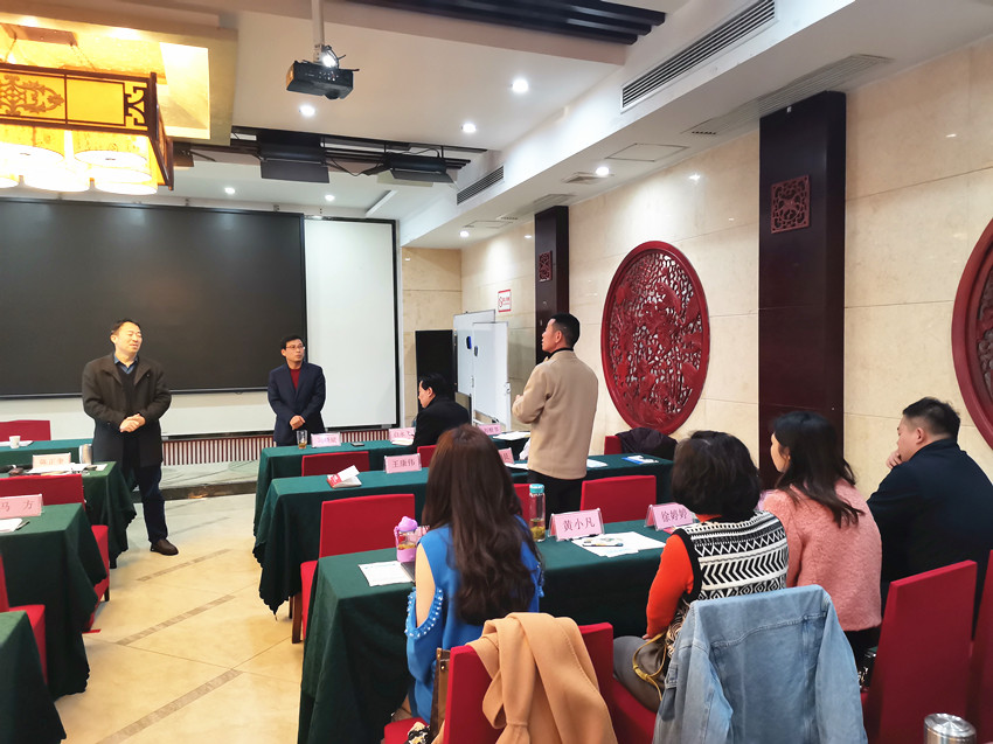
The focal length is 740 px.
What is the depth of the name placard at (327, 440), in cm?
555.1
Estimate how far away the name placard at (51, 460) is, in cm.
458.1
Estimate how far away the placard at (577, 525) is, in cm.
280.3
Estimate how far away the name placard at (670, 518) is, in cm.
300.5
